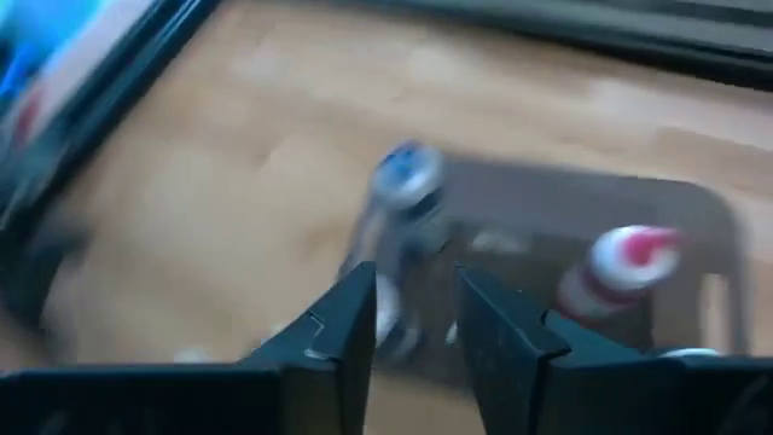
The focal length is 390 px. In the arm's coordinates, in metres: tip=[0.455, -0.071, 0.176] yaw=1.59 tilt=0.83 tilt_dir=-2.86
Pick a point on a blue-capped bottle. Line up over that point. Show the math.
Blue-capped bottle: at (406, 181)
Spot straight below the gripper: (473, 354)
Error right in the image: about -0.023 m
Error up in the image: about 0.084 m
Image right, in the arm's axes = (cos(yaw), sin(yaw)) = (cos(1.59), sin(1.59)) = (-0.019, 1.000)
Image up, in the arm's axes = (-sin(yaw), cos(yaw)) = (-1.000, -0.019)
Move = error right * image right + error up * image up = -0.023 * (-0.019, 1.000) + 0.084 * (-1.000, -0.019) = (-0.084, -0.025) m
New position = tip + move = (0.455, -0.071) + (-0.084, -0.025) = (0.371, -0.096) m
Length of the move = sqrt((-0.084)^2 + (-0.025)^2) = 0.088 m
Lined up before moving (within 0.02 m)? 0.088 >= 0.02, so no
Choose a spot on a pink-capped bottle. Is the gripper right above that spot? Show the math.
Pink-capped bottle: at (622, 266)
Spot straight below the gripper: (473, 354)
Error right in the image: about 0.078 m
Error up in the image: about 0.028 m
Image right, in the arm's axes = (cos(yaw), sin(yaw)) = (cos(1.59), sin(1.59)) = (-0.019, 1.000)
Image up, in the arm's axes = (-sin(yaw), cos(yaw)) = (-1.000, -0.019)
Move = error right * image right + error up * image up = 0.078 * (-0.019, 1.000) + 0.028 * (-1.000, -0.019) = (-0.029, 0.077) m
New position = tip + move = (0.455, -0.071) + (-0.029, 0.077) = (0.426, 0.006) m
Length of the move = sqrt((-0.029)^2 + 0.077^2) = 0.082 m
Lined up (within 0.02 m)? 0.082 >= 0.02, so no
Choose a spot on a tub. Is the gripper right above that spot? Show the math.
Tub: at (676, 218)
Spot straight below the gripper: (473, 354)
Error right in the image: about 0.125 m
Error up in the image: about 0.066 m
Image right, in the arm's axes = (cos(yaw), sin(yaw)) = (cos(1.59), sin(1.59)) = (-0.019, 1.000)
Image up, in the arm's axes = (-sin(yaw), cos(yaw)) = (-1.000, -0.019)
Move = error right * image right + error up * image up = 0.125 * (-0.019, 1.000) + 0.066 * (-1.000, -0.019) = (-0.068, 0.124) m
New position = tip + move = (0.455, -0.071) + (-0.068, 0.124) = (0.387, 0.053) m
Length of the move = sqrt((-0.068)^2 + 0.124^2) = 0.141 m
Lined up (within 0.02 m)? 0.141 >= 0.02, so no
